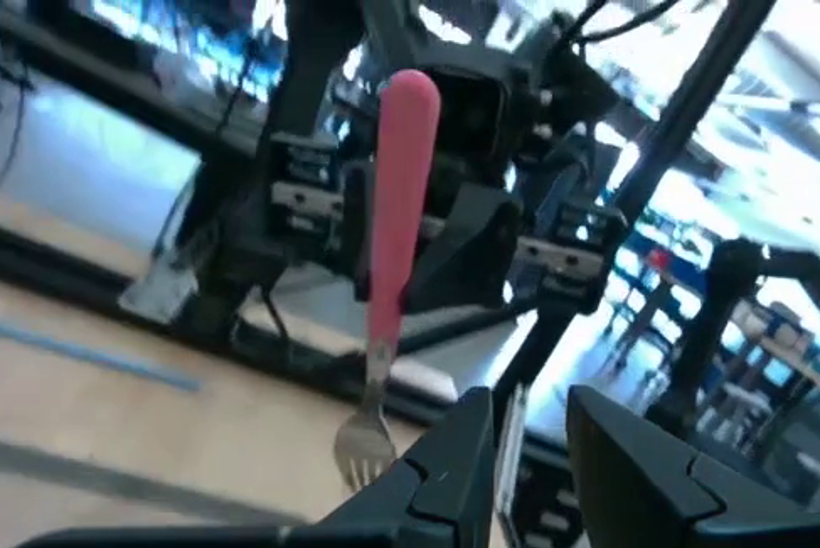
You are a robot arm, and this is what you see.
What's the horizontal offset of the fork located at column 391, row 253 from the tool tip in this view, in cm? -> left: 4.0 cm
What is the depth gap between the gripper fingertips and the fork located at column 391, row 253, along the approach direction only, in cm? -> 9.2 cm
